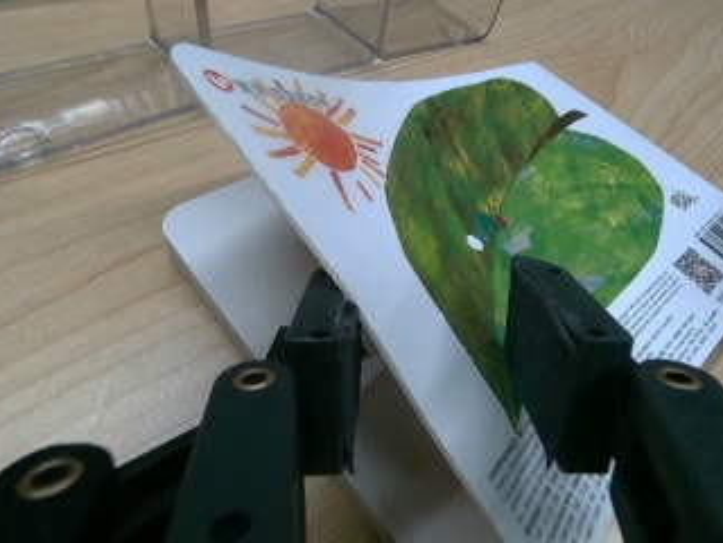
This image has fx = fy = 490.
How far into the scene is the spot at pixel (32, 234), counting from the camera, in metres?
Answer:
Approximately 0.144 metres.
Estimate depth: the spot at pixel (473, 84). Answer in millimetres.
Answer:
Its depth is about 187 millimetres.
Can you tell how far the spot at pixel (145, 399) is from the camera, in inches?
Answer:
I'd estimate 4.8 inches.
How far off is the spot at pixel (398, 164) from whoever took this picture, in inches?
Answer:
I'd estimate 5.3 inches.
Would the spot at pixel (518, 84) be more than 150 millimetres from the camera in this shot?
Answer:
Yes
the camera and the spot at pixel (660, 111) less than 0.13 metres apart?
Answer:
No
